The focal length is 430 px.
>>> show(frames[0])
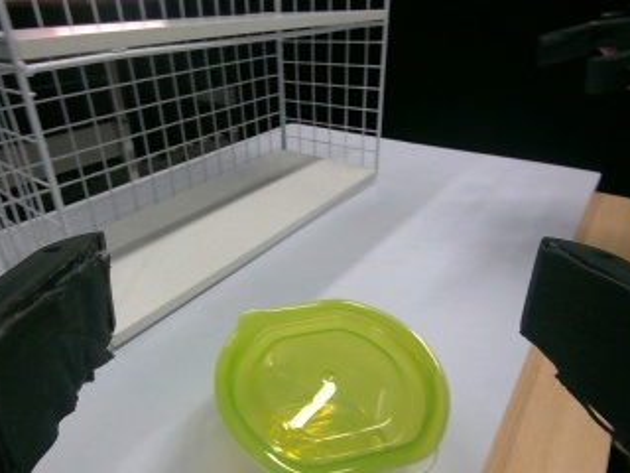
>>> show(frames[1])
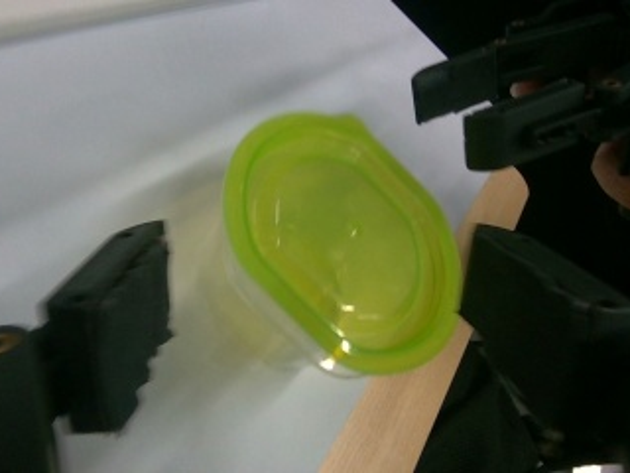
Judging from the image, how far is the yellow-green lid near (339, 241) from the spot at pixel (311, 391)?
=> 74 millimeters
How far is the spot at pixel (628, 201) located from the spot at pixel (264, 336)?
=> 185 millimeters
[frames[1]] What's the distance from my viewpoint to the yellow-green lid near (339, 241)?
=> 154 millimeters
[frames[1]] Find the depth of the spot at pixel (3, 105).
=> 163 millimeters
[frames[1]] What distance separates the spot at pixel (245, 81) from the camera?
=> 259 millimeters
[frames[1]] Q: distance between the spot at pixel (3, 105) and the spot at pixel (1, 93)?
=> 6 millimeters
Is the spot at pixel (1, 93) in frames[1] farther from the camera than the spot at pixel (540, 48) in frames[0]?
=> no
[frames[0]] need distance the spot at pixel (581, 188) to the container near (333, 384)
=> 489 millimeters
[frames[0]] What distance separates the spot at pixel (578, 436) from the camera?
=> 259 millimeters
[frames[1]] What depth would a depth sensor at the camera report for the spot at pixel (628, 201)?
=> 217 millimeters
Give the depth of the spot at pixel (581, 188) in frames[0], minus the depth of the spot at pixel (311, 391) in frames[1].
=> 362 millimeters
